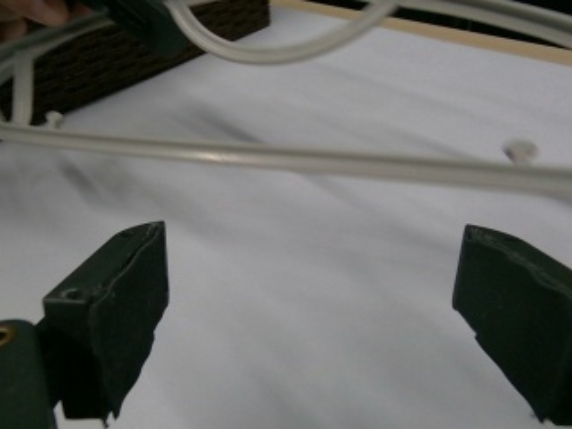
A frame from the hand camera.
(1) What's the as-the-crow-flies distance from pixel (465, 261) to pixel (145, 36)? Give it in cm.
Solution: 20.3 cm.
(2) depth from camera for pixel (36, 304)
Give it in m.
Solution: 0.215 m.
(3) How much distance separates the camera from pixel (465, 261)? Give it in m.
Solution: 0.095 m.
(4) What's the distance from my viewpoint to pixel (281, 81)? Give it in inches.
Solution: 15.3 in.
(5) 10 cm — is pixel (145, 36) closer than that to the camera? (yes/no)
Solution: No.
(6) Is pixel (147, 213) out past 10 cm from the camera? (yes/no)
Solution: Yes.
